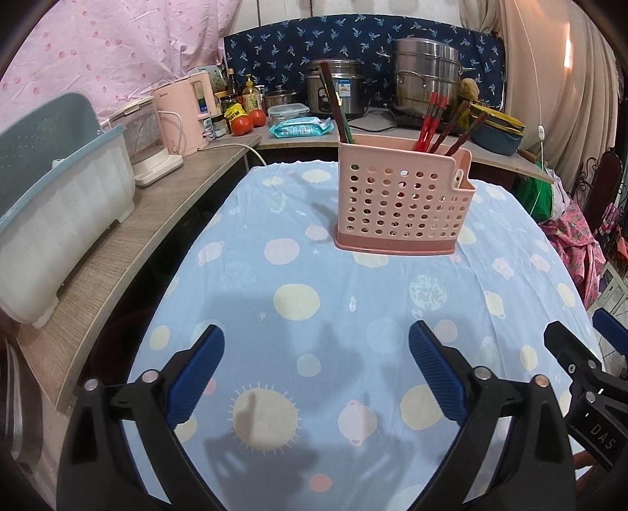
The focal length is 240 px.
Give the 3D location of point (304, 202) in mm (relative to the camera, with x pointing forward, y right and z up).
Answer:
(419, -17, 92)

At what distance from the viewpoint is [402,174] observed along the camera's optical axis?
0.252 metres

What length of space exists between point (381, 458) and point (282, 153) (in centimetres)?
75.0

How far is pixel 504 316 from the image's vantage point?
231mm

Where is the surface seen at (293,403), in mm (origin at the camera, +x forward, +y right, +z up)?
(191, -19, -136)

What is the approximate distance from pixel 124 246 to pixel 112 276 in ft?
0.233

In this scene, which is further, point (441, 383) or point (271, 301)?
point (271, 301)

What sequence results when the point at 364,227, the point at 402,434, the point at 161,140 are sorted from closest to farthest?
the point at 402,434 < the point at 364,227 < the point at 161,140

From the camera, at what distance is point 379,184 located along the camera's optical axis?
264 millimetres

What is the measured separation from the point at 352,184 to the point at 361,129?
0.573m

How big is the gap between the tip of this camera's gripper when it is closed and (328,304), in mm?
141

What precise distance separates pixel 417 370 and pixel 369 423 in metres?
0.071

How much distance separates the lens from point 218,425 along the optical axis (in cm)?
17.1

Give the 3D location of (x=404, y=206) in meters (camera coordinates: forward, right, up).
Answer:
(0.277, 0.109, 0.060)

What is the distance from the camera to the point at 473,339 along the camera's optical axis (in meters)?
0.219

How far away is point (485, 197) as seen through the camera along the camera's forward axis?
44.2 centimetres

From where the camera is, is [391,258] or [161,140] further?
[161,140]

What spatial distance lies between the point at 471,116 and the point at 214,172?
2.856 feet

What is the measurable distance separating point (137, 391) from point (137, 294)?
0.675 m

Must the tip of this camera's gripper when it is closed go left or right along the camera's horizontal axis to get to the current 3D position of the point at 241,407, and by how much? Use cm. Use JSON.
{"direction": "left", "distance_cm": 6.8}

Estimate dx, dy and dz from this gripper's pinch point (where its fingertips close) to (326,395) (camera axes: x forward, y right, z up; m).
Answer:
(0.065, 0.011, -0.094)

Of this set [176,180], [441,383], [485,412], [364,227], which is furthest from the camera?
[176,180]

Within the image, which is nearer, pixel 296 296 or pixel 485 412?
pixel 485 412

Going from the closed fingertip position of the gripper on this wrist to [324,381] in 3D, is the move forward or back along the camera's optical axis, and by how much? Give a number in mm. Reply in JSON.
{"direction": "forward", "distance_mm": 76}

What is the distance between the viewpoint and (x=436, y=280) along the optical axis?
0.927 feet

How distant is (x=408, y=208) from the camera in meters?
0.278

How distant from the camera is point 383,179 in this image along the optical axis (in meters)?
0.258
